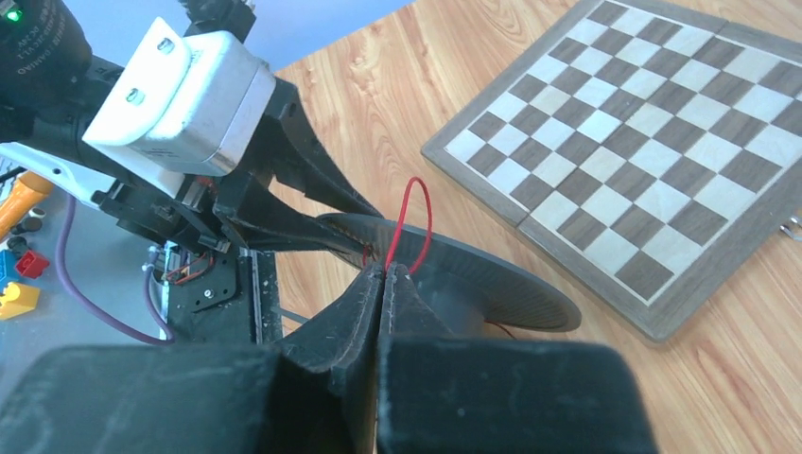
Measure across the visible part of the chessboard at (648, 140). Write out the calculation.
True size ≈ 28.7 cm
Edge pixels: (540, 249), (758, 31)
Size in the image = √((758 - 540)² + (249 - 31)²) = 308 px
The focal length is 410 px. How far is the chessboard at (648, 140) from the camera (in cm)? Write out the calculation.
Depth = focal length × true size / size in the image = 410 × 28.7 / 308 = 38.2 cm
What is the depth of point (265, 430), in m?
0.04
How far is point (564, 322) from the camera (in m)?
0.27
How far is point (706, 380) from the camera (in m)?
0.30
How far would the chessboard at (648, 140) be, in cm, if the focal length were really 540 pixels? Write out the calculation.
Depth = focal length × true size / size in the image = 540 × 28.7 / 308 = 50.3 cm
